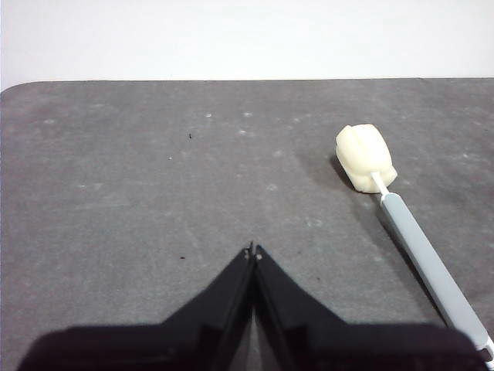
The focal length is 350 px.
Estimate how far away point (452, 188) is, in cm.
40.1
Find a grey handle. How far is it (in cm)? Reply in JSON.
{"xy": [450, 299], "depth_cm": 25.0}
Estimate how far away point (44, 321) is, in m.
0.237
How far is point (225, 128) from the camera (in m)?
0.522
